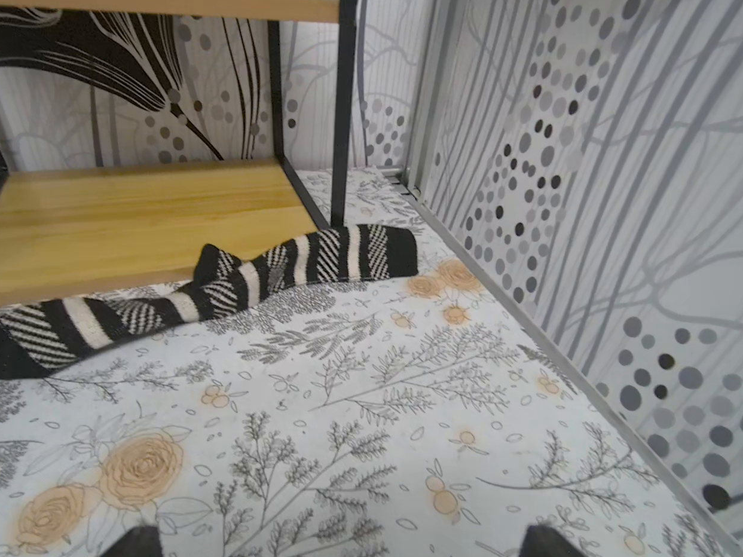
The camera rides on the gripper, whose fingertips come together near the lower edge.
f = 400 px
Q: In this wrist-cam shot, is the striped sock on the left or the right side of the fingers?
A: left
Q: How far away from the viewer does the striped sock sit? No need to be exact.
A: 11 inches
